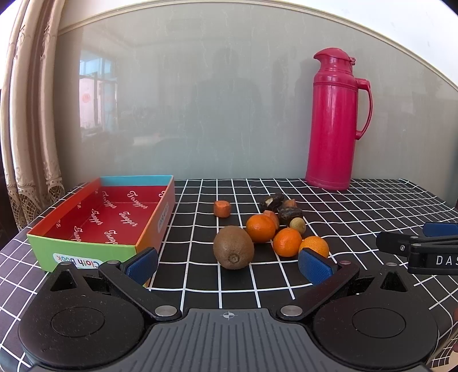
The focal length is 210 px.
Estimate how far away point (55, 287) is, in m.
0.062
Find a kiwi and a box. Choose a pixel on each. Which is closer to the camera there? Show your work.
Kiwi: at (232, 244), depth ≈ 23.1 cm
Box: at (115, 217), depth ≈ 35.1 cm
Depths: 23.1 < 35.1
Closer to the camera: kiwi
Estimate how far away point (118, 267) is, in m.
0.089
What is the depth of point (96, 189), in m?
0.376
